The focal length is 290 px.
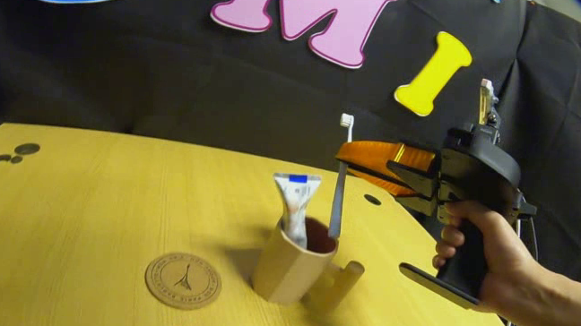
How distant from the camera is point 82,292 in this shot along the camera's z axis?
204 millimetres

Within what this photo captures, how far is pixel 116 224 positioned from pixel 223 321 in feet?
0.67

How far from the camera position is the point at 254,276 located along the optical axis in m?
0.32

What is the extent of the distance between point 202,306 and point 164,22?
519mm

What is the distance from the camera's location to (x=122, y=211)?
0.35 m

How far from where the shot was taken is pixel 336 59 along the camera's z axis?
1.951ft

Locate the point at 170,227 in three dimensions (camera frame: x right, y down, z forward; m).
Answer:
(-0.164, 0.098, 0.359)

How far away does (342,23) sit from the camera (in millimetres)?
543

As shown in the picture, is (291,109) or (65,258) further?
(291,109)

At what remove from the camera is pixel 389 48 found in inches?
24.14

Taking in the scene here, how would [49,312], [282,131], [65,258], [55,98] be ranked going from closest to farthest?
1. [49,312]
2. [65,258]
3. [55,98]
4. [282,131]

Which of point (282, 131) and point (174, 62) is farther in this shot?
point (282, 131)

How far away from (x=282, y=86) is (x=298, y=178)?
1.237ft

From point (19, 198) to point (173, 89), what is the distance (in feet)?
1.21

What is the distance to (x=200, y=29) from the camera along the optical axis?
1.524 ft

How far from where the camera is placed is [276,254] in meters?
0.29

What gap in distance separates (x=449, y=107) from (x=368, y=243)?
1.894 feet

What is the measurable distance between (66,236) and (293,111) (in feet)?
1.73

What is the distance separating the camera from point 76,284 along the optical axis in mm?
209

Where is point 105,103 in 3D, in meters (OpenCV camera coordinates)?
(-0.365, -0.159, 0.492)

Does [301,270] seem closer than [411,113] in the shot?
Yes

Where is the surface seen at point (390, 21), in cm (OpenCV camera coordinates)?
(24.3, -38.0, 56.8)

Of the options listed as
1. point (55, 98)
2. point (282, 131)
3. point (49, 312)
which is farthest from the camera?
point (282, 131)
